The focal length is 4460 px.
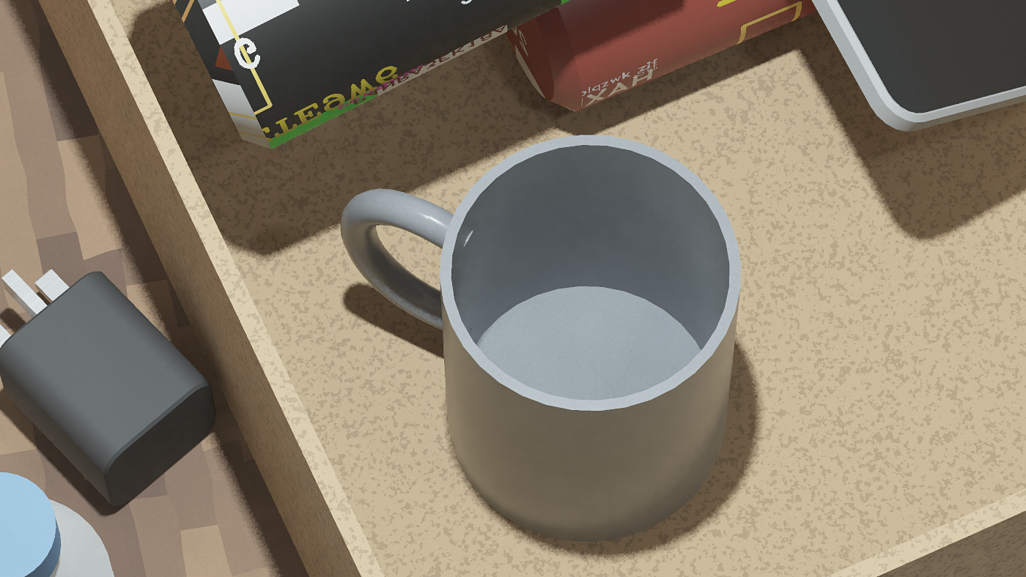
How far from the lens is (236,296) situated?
3.815 feet

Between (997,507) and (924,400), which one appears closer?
(997,507)

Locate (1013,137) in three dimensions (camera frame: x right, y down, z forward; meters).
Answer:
(0.147, -0.044, 1.309)

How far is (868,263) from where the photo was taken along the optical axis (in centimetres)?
129.3

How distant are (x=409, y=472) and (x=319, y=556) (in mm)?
67

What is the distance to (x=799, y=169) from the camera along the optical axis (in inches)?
51.39

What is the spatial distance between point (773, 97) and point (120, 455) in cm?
22.6

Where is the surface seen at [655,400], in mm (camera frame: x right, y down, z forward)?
(37, 30, 1172)

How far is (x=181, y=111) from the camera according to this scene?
1.314 metres

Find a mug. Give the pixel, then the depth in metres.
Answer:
[574, 319], 1.282 metres

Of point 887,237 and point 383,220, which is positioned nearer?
point 383,220

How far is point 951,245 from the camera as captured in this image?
1.295 meters

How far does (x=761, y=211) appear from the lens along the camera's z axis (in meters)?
1.300

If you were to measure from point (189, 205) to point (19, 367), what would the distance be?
10.0cm

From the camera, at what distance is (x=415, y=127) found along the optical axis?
1.311 metres

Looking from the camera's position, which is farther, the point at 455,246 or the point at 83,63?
the point at 83,63

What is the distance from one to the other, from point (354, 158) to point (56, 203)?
0.088 meters

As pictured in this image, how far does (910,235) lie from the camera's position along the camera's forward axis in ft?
4.254
